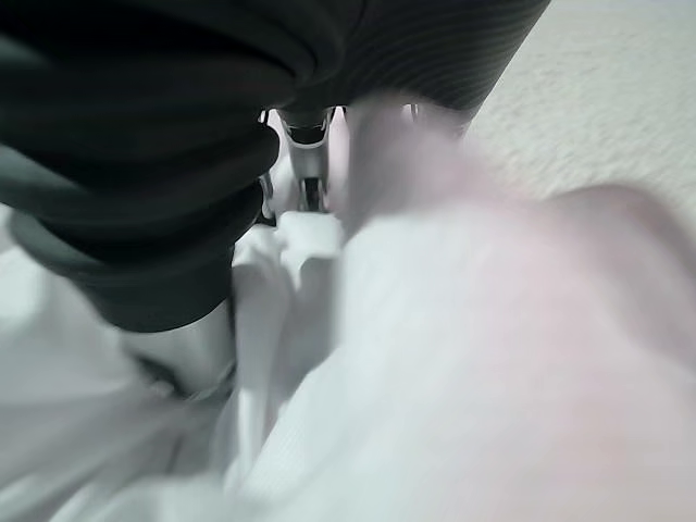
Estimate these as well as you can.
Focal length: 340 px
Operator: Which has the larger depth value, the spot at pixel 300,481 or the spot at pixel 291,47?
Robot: The spot at pixel 300,481.
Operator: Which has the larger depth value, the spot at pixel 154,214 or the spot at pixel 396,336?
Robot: The spot at pixel 396,336.
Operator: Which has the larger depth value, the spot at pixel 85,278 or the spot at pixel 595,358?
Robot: The spot at pixel 595,358.
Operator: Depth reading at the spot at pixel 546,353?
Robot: 10.6 cm.
